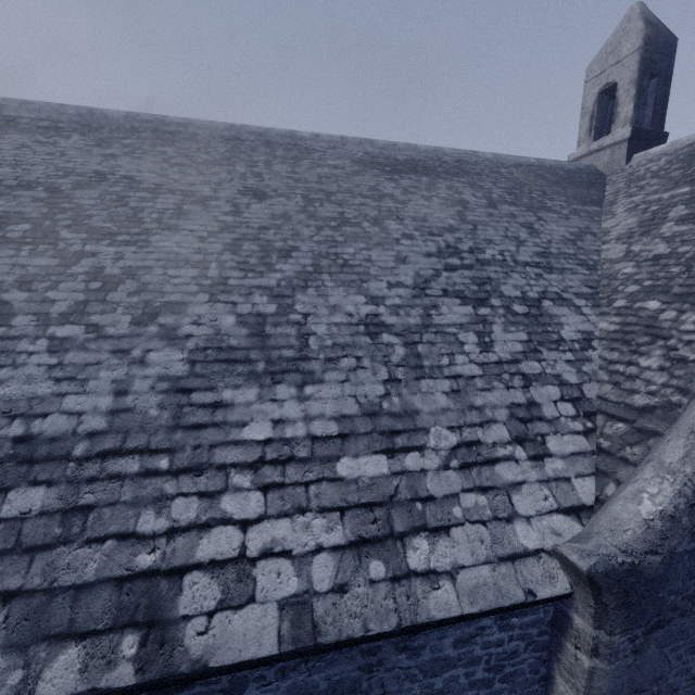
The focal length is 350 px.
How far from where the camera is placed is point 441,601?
2979mm

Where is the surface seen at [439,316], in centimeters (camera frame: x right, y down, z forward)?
(135, -45, 511)

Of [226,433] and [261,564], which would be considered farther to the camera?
[226,433]

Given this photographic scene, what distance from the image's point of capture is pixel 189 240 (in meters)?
5.22

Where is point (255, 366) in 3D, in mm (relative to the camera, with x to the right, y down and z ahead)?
(-1076, 223, 4074)

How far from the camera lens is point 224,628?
2.64 meters

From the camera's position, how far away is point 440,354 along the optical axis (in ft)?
15.3

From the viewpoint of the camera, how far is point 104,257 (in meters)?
4.72

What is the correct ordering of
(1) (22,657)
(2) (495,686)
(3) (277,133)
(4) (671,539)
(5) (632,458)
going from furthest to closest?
(3) (277,133), (5) (632,458), (2) (495,686), (4) (671,539), (1) (22,657)

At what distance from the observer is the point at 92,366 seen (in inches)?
147

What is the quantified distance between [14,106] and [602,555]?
11502 millimetres

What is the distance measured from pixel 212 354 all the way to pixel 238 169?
4547mm

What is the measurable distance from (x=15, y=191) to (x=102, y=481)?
204 inches

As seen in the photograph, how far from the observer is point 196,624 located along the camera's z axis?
2.63m

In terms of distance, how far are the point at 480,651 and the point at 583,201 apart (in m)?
9.21

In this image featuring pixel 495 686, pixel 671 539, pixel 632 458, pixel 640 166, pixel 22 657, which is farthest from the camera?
pixel 640 166

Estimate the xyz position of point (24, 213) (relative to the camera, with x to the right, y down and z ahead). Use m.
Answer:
(-4.71, -1.96, 5.07)

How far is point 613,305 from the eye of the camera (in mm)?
5719

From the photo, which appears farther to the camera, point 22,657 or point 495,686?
point 495,686

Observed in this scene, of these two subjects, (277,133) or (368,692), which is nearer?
(368,692)

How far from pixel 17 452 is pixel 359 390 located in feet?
10.8

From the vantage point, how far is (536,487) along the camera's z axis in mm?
3775

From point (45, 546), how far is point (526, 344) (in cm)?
575
